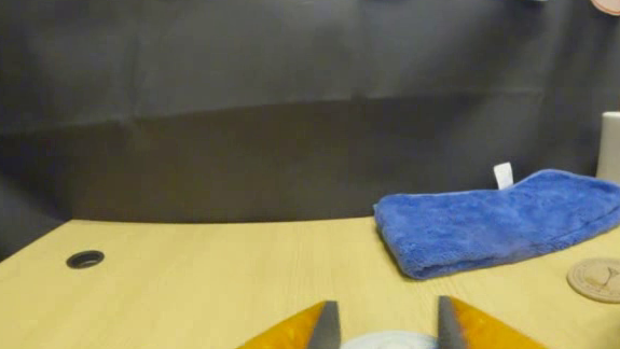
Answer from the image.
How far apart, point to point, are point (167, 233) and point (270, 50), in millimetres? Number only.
338
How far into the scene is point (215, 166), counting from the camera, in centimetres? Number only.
49.3
